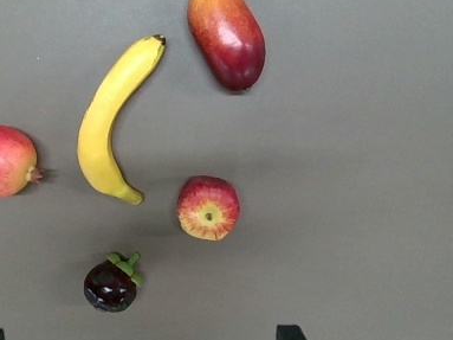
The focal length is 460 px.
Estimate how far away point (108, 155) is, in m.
0.512
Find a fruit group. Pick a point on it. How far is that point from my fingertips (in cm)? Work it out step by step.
Where the fingertips would meet: at (144, 337), depth ≈ 16.4 cm
Fruit group: at (228, 34), depth ≈ 45.3 cm
Forward = object depth − fingertip depth = 45.3 − 16.4 = 28.9 cm
Right of the fingertips ≈ 6.6 cm
Down from the fingertips ≈ -18.9 cm
Total distance = √(forward² + right² + down²) = √(28.9² + 6.6² + (-18.9)²) = 35.2 cm
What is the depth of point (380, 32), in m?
0.500
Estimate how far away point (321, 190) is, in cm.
54.0
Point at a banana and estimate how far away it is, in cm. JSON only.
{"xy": [138, 61], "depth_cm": 48.1}
